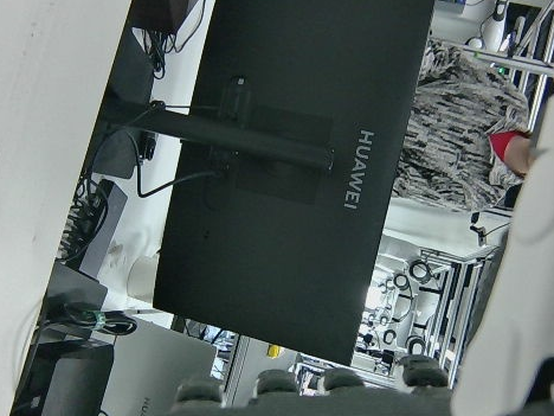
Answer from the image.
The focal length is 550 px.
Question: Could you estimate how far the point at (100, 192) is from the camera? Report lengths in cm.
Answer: 79.3 cm from the camera.

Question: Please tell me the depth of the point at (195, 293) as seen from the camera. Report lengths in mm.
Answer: Roughly 814 mm from the viewpoint.

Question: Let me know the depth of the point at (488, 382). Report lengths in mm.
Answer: Looks like 83 mm.

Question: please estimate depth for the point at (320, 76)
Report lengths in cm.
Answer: 76.6 cm from the camera.

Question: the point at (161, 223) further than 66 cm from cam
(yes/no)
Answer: Yes.

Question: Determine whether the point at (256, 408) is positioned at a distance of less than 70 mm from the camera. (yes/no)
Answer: No.

